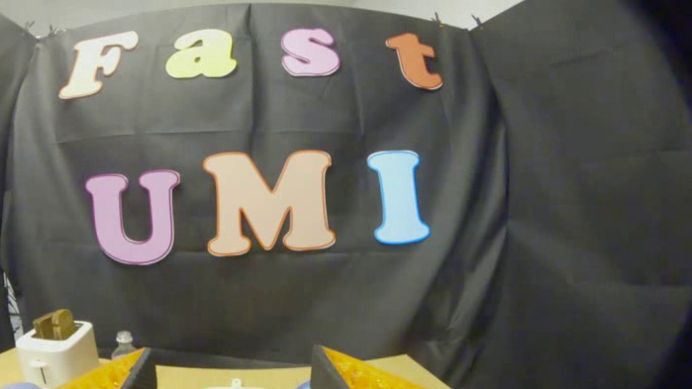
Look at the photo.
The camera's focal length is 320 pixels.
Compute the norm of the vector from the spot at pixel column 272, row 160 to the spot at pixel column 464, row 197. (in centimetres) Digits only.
57.4
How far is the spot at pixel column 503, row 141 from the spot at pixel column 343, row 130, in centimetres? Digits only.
56.0
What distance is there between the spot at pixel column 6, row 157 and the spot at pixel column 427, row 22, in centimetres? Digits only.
167.6
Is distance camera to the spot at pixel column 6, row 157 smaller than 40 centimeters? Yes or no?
No.
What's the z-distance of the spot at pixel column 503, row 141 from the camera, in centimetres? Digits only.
100.4
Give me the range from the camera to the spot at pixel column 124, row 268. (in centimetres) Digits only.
72.6
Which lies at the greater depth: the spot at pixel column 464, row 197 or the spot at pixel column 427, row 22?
spot at pixel column 427, row 22
